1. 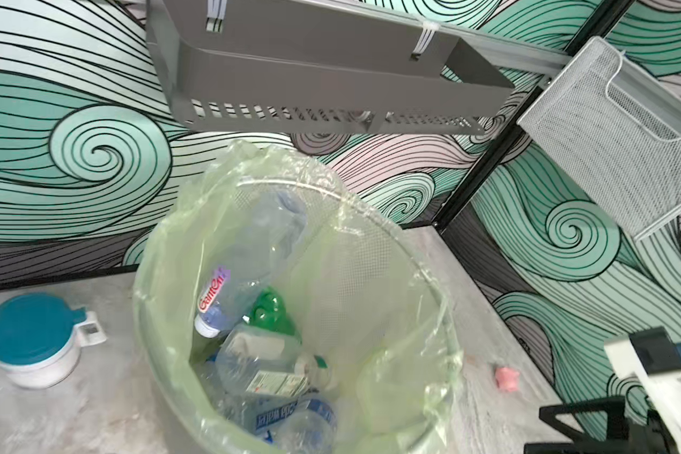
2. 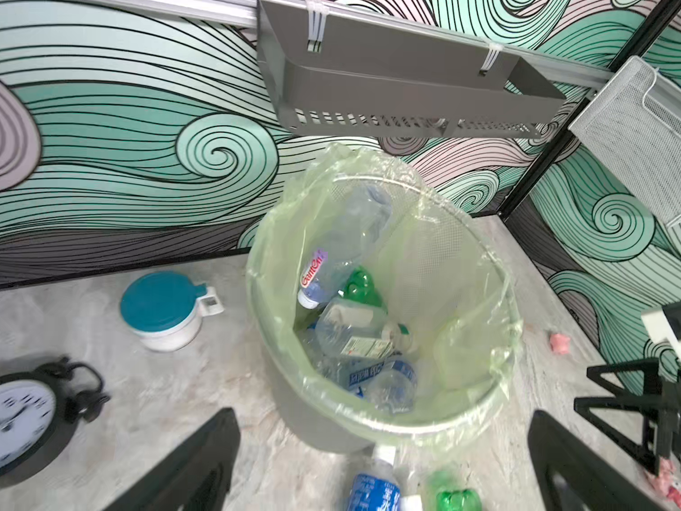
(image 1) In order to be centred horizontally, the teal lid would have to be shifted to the right.
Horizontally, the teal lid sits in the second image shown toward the left.
